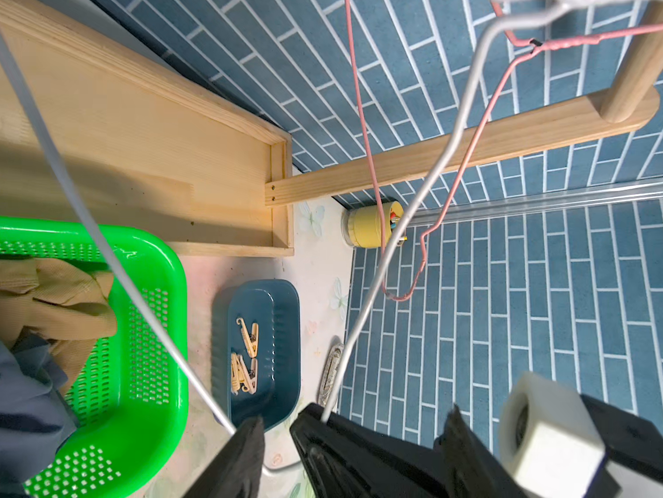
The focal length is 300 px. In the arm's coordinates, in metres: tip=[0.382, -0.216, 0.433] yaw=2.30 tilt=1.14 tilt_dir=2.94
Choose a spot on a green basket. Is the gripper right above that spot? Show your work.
Green basket: pixel (127, 397)
Spot straight below the gripper: (10, 333)
Offset right in the image ≈ 0.116 m
Offset up in the image ≈ -0.091 m
Image right, in the arm's axes = (cos(yaw), sin(yaw)) = (cos(2.30), sin(2.30)) = (-0.666, 0.746)
Image up, in the arm's axes = (-sin(yaw), cos(yaw)) = (-0.746, -0.666)
Move = offset right × image right + offset up × image up = 0.116 × (-0.666, 0.746) + (-0.091) × (-0.746, -0.666) = (-0.009, 0.147) m
Goal = tip + move = (0.382, -0.216) + (-0.009, 0.147) = (0.373, -0.069) m
Distance to move = √((-0.009)² + 0.147²) = 0.147 m
Lined up (within 0.02 m)? 0.147 ≥ 0.02, so no
